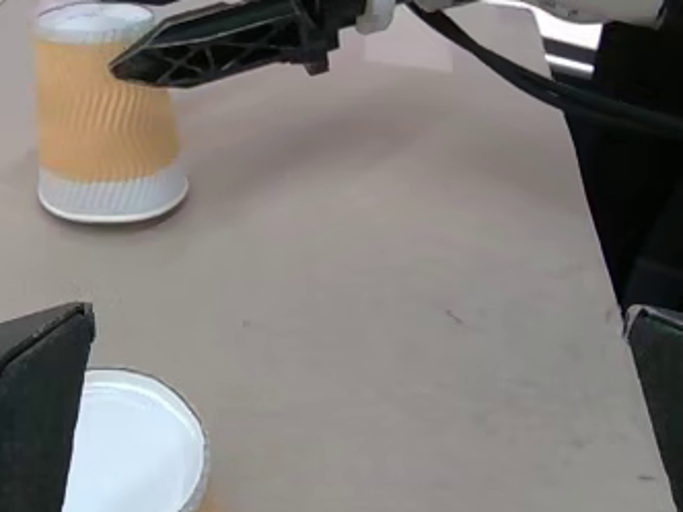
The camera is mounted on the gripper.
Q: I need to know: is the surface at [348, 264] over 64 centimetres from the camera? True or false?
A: False.
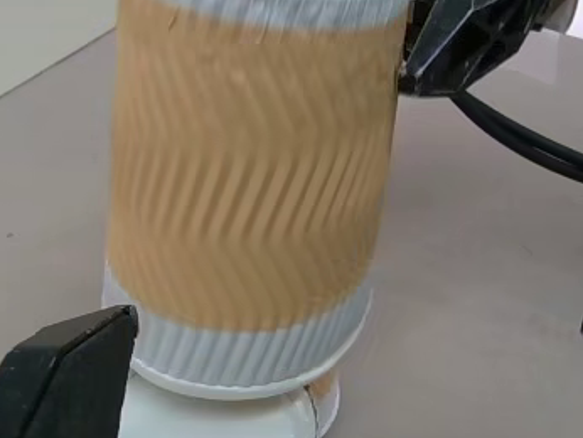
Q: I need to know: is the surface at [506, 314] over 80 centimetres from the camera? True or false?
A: False.
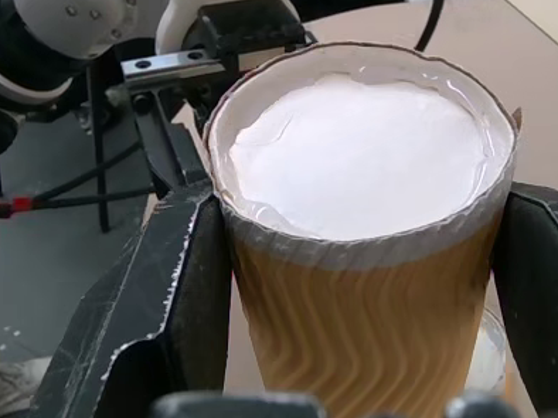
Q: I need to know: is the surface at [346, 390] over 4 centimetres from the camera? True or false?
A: True.
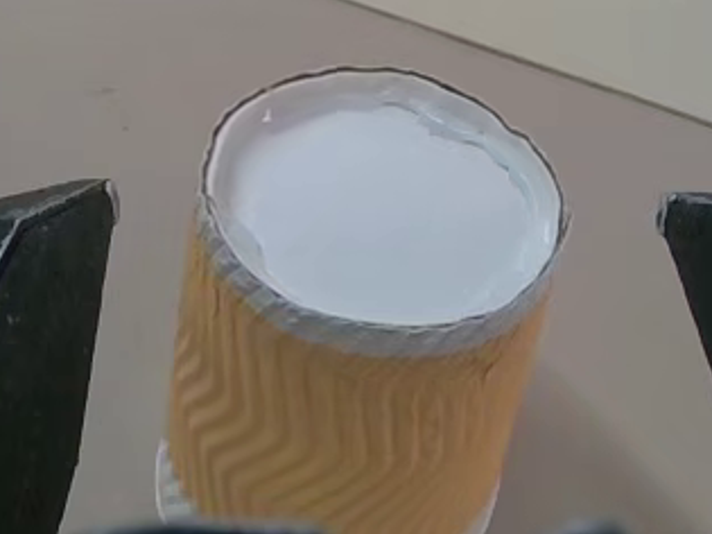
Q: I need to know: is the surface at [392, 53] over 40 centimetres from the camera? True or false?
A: False.
